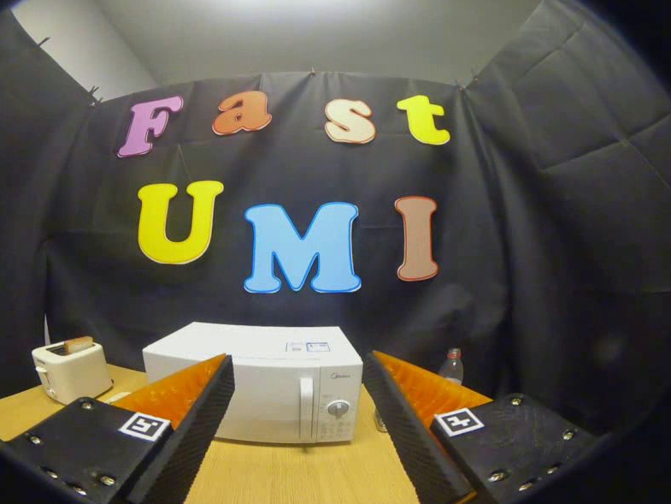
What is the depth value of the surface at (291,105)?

0.892 m

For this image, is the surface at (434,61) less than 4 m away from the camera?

yep

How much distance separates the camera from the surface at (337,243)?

0.840 m

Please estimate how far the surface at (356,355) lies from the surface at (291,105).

0.950 m

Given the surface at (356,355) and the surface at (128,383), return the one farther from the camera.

the surface at (128,383)

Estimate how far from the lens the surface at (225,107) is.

0.874 m

